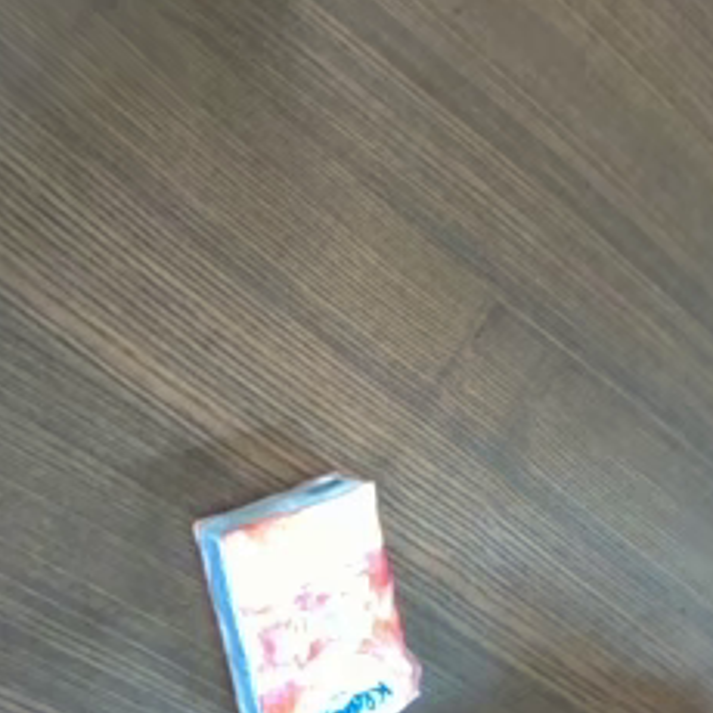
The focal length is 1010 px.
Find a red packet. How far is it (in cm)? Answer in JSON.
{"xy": [296, 553], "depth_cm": 29.3}
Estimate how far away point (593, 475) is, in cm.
37.9
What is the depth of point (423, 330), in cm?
34.8
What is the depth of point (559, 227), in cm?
37.6
